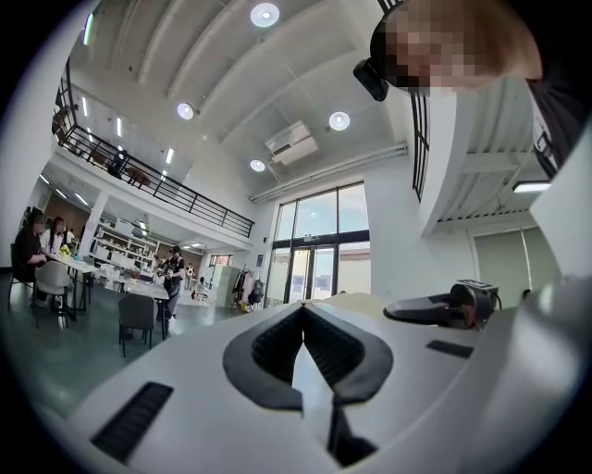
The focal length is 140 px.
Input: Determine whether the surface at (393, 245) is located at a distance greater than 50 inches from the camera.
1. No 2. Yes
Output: 2. Yes
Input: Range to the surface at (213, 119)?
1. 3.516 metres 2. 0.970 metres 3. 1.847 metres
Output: 1. 3.516 metres
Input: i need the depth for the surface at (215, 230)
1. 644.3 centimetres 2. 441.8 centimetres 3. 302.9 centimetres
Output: 2. 441.8 centimetres
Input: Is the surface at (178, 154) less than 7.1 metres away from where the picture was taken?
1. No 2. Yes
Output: 2. Yes
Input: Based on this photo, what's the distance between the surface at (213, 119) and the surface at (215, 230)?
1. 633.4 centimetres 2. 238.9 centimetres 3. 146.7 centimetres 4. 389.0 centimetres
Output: 4. 389.0 centimetres
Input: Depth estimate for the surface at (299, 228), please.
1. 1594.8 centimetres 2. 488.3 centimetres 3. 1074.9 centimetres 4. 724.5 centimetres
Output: 2. 488.3 centimetres
